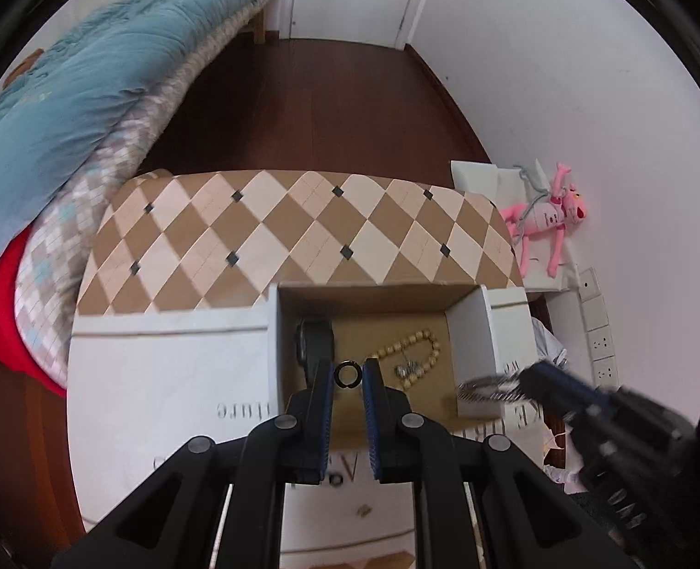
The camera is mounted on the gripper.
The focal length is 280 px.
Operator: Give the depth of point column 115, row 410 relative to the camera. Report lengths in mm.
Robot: about 187 mm
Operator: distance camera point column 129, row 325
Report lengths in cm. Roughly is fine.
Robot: about 22 cm
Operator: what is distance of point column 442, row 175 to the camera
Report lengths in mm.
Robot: about 1044 mm
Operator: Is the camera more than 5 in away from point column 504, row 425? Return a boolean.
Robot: true
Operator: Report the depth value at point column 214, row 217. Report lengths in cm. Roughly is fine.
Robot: about 29 cm
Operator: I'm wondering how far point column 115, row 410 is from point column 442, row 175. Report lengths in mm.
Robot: about 1193 mm
